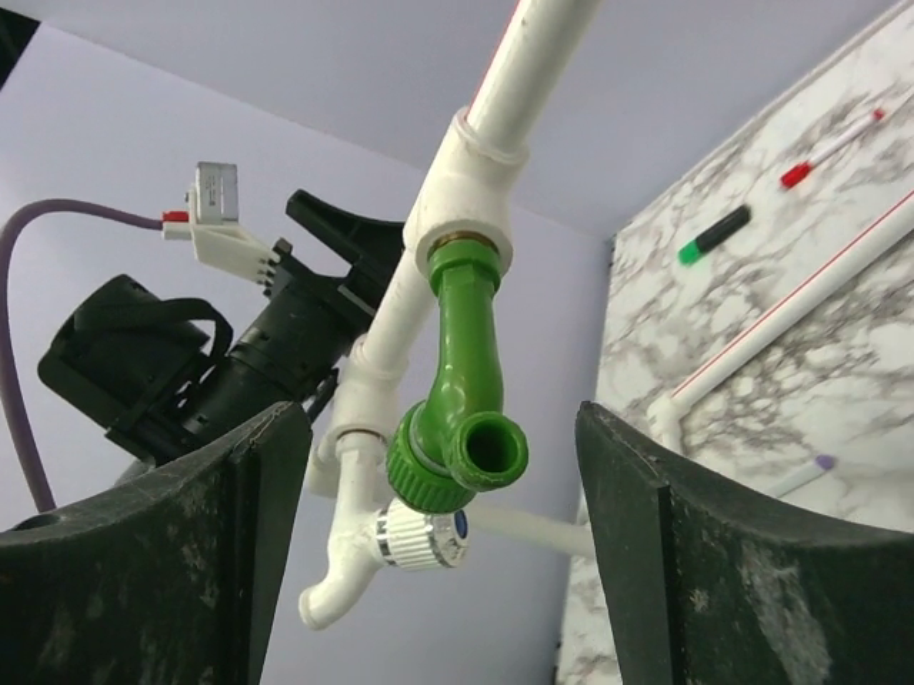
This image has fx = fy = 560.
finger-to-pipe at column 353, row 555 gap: 5.8 inches.
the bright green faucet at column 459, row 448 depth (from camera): 5.6 inches.
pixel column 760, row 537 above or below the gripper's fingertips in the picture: Below.
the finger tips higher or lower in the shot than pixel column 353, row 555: Higher.
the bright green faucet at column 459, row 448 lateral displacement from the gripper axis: 0.2 inches to the right.
